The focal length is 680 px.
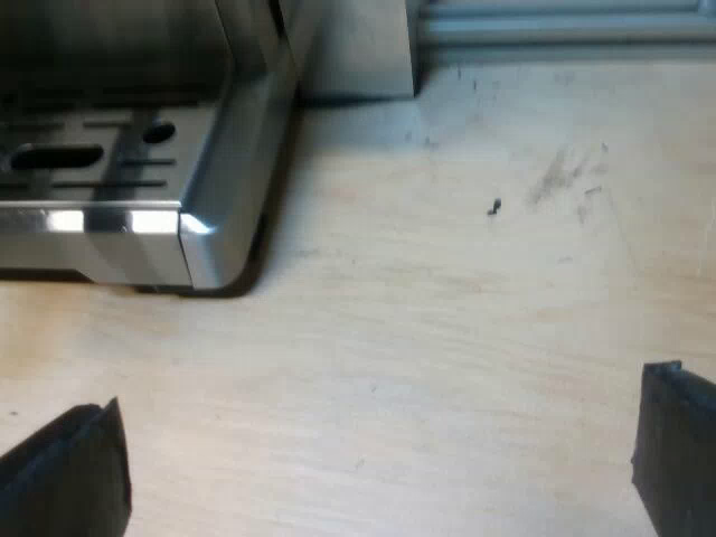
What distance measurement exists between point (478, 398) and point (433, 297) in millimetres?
63

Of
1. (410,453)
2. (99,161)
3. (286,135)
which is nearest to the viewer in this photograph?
(410,453)

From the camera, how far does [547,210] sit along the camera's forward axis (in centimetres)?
38.3

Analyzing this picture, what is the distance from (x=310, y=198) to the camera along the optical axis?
1.359ft

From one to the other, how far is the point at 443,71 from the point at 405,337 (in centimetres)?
21.5

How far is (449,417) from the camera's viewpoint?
12.44 inches

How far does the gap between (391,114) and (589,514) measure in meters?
0.28

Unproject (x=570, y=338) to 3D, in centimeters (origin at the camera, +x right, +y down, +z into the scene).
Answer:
(9.8, 2.8, 33.3)

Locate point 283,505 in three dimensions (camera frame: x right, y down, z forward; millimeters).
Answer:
(-37, 99, 302)

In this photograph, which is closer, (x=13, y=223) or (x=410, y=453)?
(x=410, y=453)

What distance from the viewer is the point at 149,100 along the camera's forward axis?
0.40 metres

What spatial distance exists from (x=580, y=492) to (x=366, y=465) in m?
0.09

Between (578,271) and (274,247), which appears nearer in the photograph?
(578,271)

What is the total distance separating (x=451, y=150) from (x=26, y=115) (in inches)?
10.03

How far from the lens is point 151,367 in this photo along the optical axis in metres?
0.36

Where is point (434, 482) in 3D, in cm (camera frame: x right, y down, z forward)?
(2.9, 8.8, 29.9)

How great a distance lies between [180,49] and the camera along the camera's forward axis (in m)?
0.41

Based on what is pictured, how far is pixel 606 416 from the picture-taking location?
307 millimetres

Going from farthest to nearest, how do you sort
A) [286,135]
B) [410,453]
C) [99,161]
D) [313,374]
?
[286,135], [99,161], [313,374], [410,453]

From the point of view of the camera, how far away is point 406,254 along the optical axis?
37.8 centimetres

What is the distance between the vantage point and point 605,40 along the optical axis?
450mm

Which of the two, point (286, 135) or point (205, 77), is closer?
point (205, 77)

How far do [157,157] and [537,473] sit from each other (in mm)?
248
